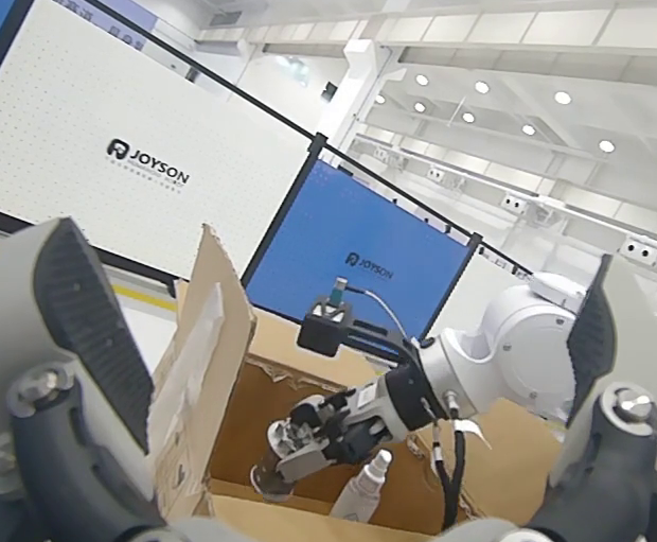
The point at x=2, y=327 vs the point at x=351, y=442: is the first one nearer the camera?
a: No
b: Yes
b
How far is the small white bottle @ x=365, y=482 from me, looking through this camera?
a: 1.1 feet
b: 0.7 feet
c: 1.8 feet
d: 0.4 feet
c
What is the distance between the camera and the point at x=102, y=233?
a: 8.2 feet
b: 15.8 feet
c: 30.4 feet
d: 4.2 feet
a
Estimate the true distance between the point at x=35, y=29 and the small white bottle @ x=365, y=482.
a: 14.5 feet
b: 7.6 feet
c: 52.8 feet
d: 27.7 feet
b
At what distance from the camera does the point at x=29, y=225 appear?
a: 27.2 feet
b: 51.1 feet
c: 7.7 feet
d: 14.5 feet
c
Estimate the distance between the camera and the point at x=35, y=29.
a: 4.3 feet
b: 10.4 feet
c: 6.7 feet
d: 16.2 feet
c
